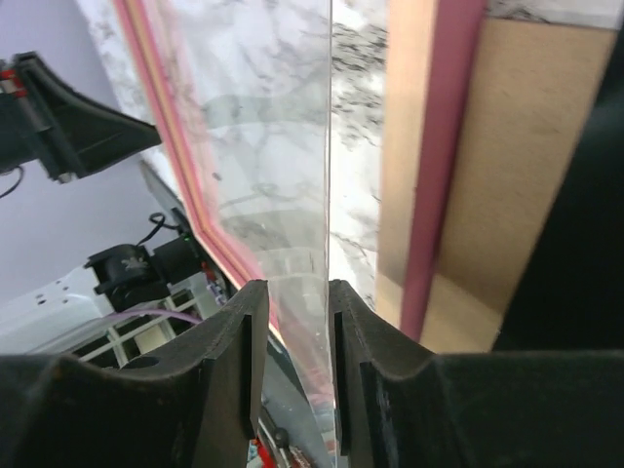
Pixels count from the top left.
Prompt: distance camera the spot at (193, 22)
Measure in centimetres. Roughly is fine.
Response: 25 cm

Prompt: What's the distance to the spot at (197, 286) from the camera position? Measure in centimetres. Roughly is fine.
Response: 76 cm

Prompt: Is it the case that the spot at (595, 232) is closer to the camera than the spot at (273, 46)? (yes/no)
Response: yes

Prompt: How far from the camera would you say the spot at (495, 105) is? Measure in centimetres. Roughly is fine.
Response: 10 cm

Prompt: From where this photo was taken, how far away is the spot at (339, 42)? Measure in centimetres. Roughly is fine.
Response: 15 cm

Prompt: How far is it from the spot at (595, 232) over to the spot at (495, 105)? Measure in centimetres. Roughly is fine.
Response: 4 cm

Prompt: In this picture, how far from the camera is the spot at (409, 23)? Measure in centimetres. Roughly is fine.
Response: 9 cm

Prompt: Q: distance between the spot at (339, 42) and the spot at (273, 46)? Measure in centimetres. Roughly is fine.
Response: 5 cm

